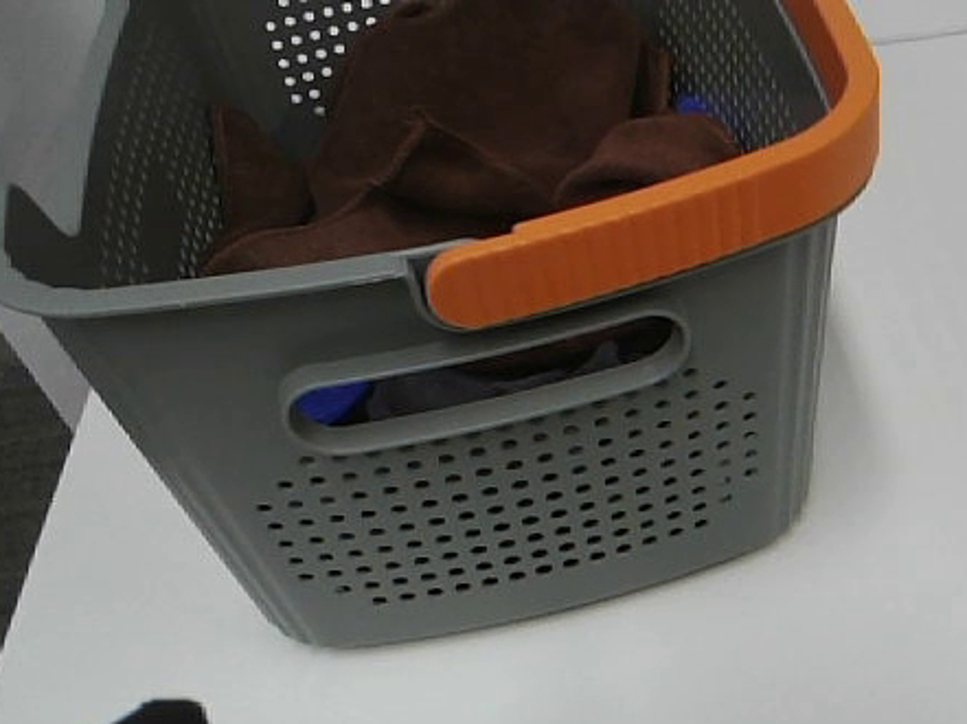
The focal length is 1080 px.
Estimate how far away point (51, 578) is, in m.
0.475
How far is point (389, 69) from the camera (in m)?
0.568
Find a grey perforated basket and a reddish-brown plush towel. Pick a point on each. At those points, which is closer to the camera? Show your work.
Grey perforated basket: at (628, 477), depth ≈ 37.5 cm
Reddish-brown plush towel: at (483, 115), depth ≈ 56.2 cm
Comparison: 37.5 < 56.2
Answer: grey perforated basket
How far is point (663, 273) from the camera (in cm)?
29.8
